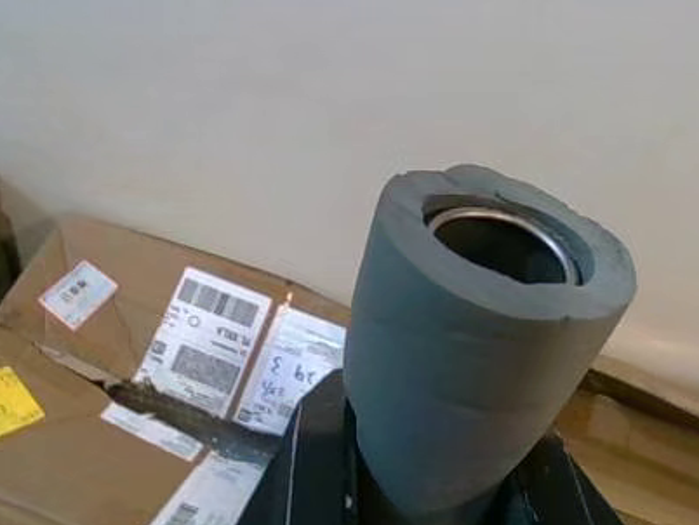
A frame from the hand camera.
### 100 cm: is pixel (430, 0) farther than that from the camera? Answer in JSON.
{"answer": false}

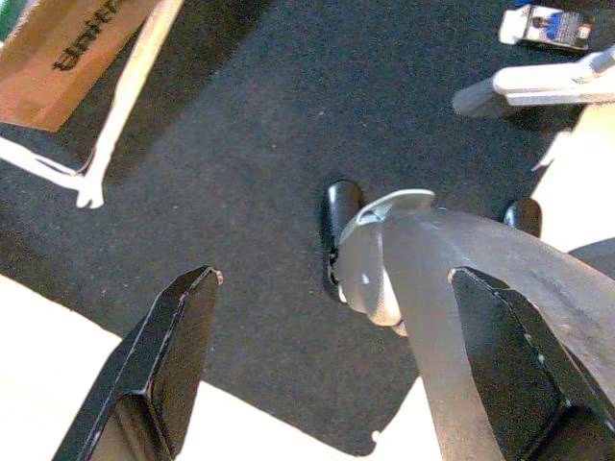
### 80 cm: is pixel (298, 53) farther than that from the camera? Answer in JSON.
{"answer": false}

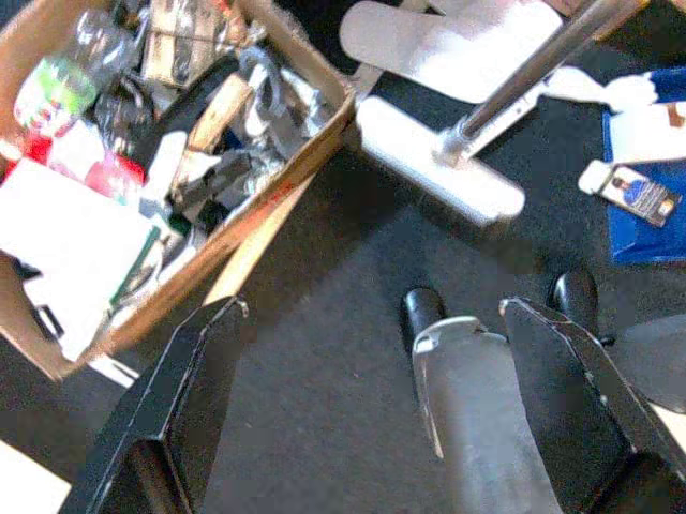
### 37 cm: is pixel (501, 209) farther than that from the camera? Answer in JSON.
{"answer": true}

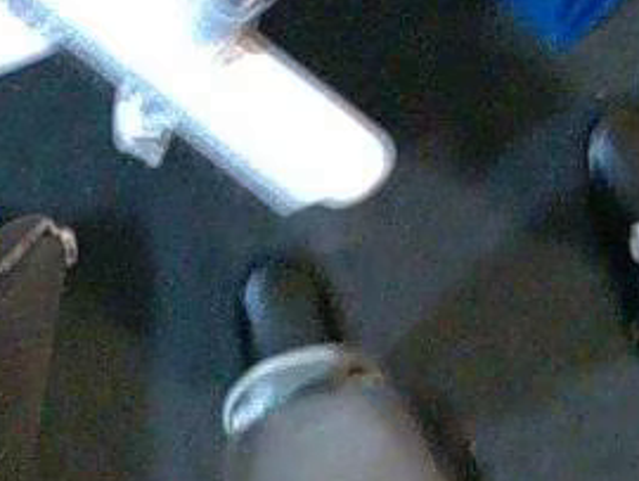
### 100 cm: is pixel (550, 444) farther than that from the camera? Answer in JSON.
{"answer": false}

